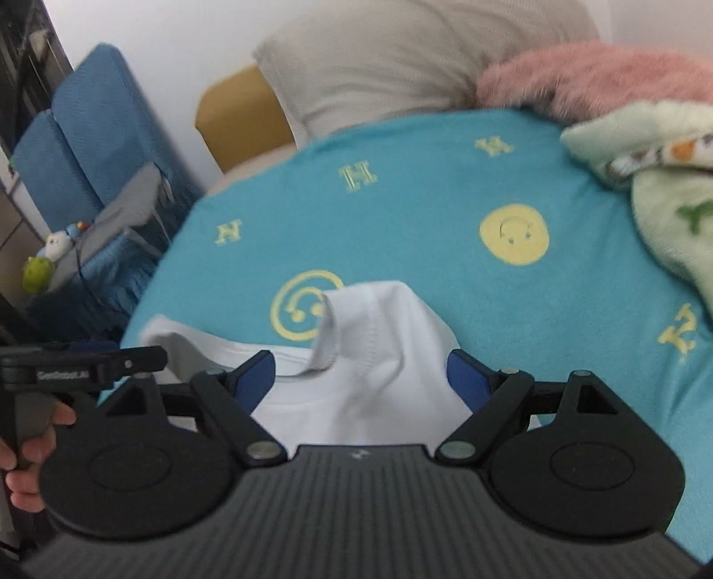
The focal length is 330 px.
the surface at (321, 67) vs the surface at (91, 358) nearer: The surface at (91, 358).
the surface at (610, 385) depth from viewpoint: 16.6 cm.
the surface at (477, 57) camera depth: 44.1 cm.
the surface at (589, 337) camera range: 19.3 cm.
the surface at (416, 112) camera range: 47.3 cm.
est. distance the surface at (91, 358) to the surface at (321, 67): 53.7 cm.
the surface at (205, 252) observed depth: 42.4 cm.
